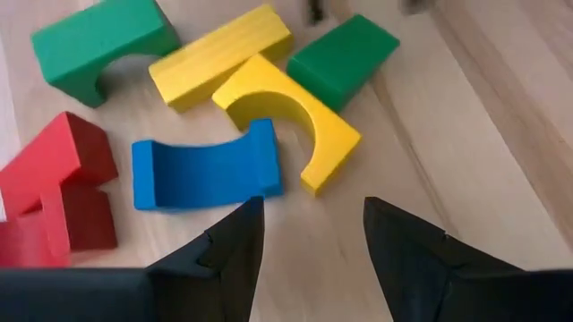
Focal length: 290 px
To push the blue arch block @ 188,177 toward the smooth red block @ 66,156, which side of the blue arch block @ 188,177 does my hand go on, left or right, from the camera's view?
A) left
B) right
B
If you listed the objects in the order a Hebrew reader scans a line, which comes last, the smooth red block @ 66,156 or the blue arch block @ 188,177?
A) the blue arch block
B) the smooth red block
B
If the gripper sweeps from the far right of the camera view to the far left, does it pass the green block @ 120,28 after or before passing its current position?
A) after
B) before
A
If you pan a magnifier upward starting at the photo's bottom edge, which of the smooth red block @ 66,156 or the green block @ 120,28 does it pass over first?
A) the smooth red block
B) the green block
A
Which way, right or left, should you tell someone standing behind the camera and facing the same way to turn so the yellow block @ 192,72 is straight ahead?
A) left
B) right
A
